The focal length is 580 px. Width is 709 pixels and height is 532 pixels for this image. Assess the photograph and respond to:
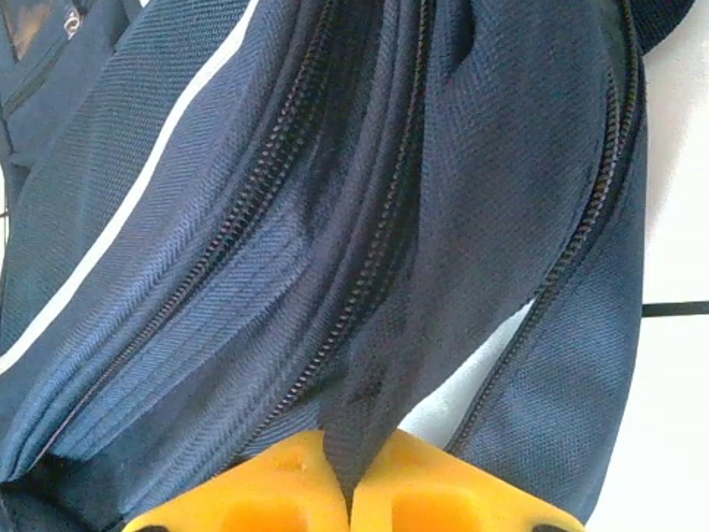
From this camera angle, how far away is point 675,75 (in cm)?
16.9

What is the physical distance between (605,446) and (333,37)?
0.384 feet

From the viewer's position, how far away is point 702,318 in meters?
0.16

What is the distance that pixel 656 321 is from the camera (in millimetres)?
170

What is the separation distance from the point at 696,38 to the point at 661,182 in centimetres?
4.2

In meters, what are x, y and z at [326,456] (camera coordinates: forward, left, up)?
(0.081, 0.004, -0.026)

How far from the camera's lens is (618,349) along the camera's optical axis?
14.4 centimetres

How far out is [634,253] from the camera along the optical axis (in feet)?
0.47

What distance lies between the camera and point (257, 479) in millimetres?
74

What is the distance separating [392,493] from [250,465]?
0.02 m

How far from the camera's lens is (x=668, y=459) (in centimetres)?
16.8

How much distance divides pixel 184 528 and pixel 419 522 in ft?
0.09

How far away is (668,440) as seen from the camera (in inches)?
6.61

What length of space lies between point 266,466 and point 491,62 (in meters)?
0.07

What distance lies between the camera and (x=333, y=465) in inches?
3.07

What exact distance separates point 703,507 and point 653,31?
0.442 ft

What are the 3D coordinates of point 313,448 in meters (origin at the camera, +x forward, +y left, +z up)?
(0.083, 0.006, -0.026)

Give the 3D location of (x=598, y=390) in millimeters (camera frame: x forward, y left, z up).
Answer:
(144, -59, -30)
